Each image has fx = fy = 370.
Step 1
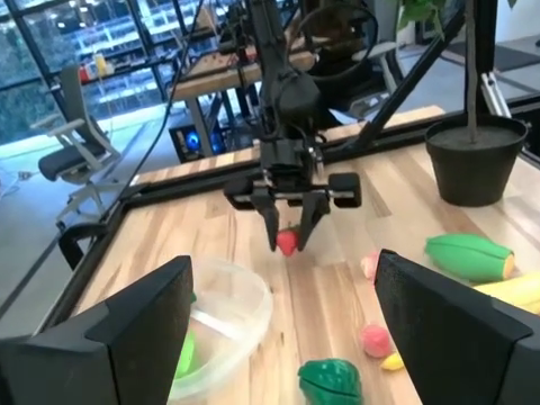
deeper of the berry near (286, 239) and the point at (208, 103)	the point at (208, 103)
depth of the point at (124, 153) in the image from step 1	138.5 in
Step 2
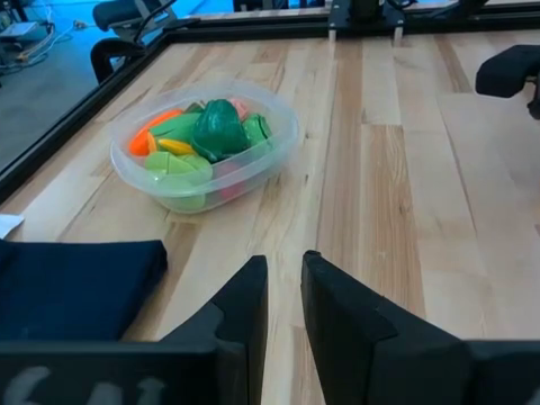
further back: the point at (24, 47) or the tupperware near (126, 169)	the point at (24, 47)
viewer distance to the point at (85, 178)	15.1 in
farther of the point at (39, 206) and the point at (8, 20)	the point at (8, 20)
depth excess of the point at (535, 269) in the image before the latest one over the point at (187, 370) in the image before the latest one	2.9 in
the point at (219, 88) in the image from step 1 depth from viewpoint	78.0 in
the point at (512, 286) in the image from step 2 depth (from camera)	10.0 in
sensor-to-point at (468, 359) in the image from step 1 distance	2.7 in
